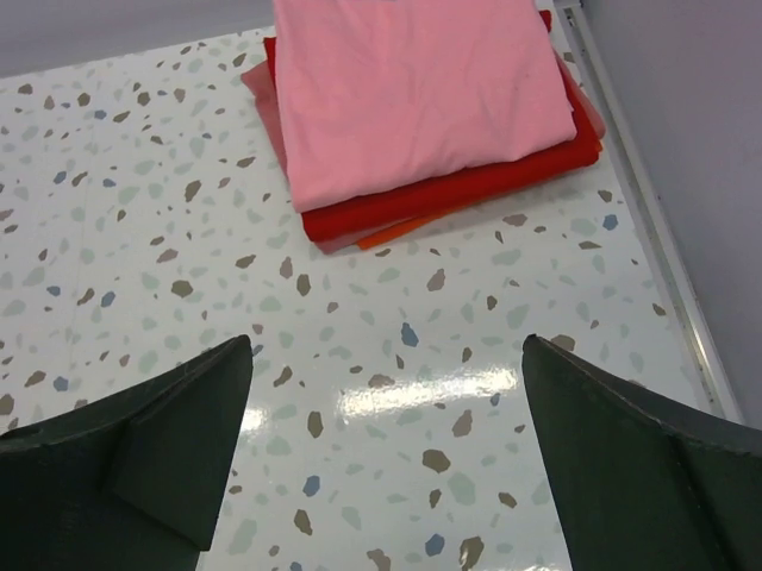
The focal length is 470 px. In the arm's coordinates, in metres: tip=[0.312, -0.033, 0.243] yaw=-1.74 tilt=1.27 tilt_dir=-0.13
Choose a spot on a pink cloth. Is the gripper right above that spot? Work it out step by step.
Pink cloth: pixel (403, 92)
Spot straight below the gripper: (422, 429)
Error right in the image ≈ -0.005 m
Error up in the image ≈ 0.250 m
Image right, in the arm's axes = (cos(yaw), sin(yaw)) = (cos(-1.74), sin(-1.74)) = (-0.168, -0.986)
Image up, in the arm's axes = (-sin(yaw), cos(yaw)) = (0.986, -0.168)
Move = error right × image right + error up × image up = -0.005 × (-0.168, -0.986) + 0.250 × (0.986, -0.168) = (0.247, -0.037) m
New position = tip + move = (0.312, -0.033) + (0.247, -0.037) = (0.559, -0.070) m
Distance to move = √(0.247² + (-0.037)²) = 0.250 m
Lined up (within 0.02 m)? 0.250 ≥ 0.02, so no
